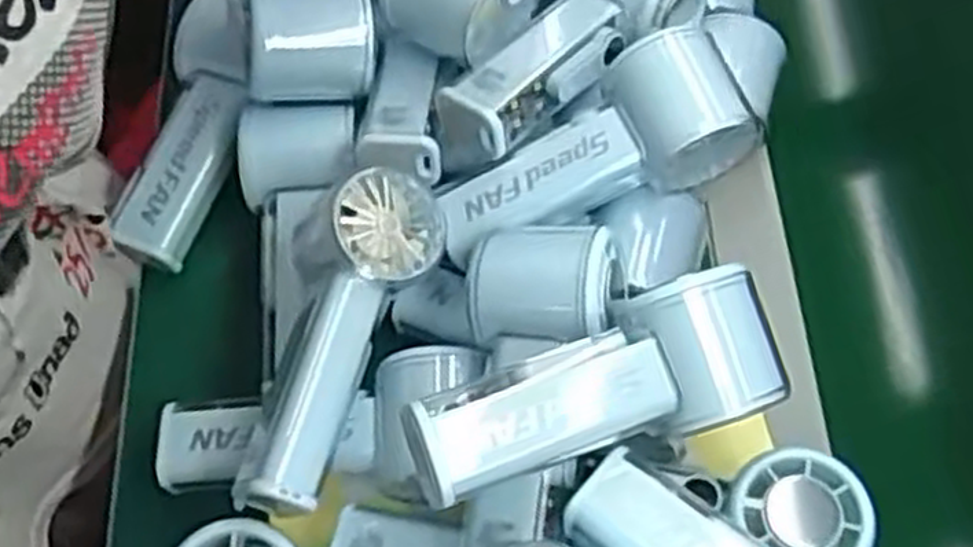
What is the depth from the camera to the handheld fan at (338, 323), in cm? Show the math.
Edge pixels: (404, 171), (237, 504)
Actual span parallel to the image plane ~ 16.2 cm
Span in the image = sqrt((404 - 237)**2 + (504 - 171)**2) = 373 px
Focal length ~ 1020 px
Distance = focal length * actual span / span in the image = 1020 * 16.2 / 373 = 44.3 cm
